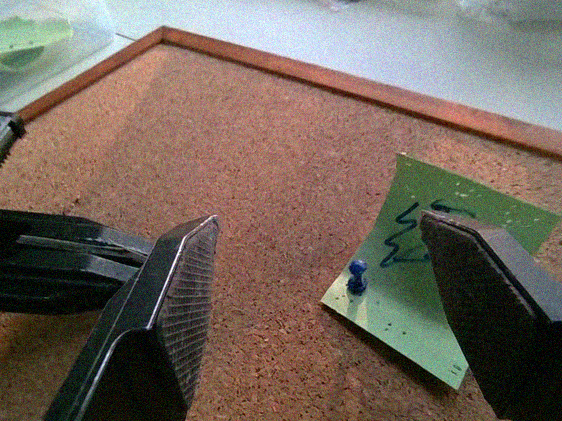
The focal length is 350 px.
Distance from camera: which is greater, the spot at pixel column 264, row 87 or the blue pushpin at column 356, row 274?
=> spot at pixel column 264, row 87
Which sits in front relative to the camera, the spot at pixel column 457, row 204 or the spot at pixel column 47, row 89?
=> spot at pixel column 457, row 204
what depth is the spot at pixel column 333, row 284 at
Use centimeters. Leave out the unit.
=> 13.4
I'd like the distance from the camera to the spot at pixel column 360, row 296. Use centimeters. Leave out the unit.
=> 13.0
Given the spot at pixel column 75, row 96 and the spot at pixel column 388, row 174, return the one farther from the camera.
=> spot at pixel column 75, row 96
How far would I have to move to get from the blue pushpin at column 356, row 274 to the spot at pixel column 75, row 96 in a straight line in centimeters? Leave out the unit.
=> 23.7
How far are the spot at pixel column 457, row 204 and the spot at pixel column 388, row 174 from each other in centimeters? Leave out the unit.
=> 4.6
